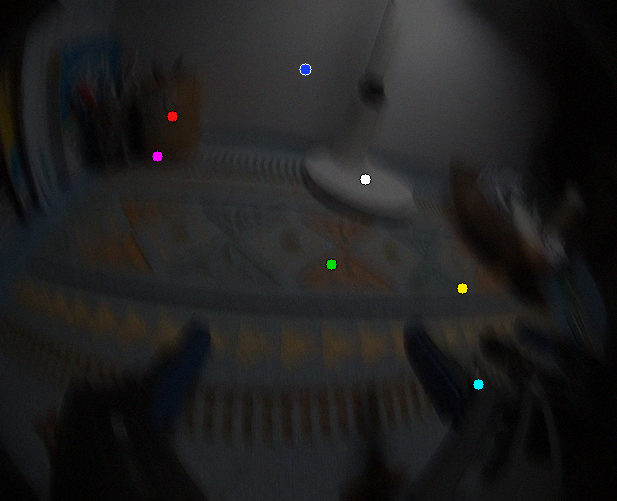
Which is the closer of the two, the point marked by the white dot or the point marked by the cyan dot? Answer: point marked by the cyan dot
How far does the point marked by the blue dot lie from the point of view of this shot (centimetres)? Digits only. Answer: 27.5
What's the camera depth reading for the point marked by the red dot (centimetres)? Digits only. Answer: 22.9
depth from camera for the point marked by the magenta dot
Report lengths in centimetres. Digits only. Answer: 26.2
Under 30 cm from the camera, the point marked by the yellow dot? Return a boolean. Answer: True
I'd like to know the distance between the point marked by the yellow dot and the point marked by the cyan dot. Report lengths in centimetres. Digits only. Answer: 19.1
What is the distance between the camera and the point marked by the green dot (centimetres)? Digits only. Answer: 19.7
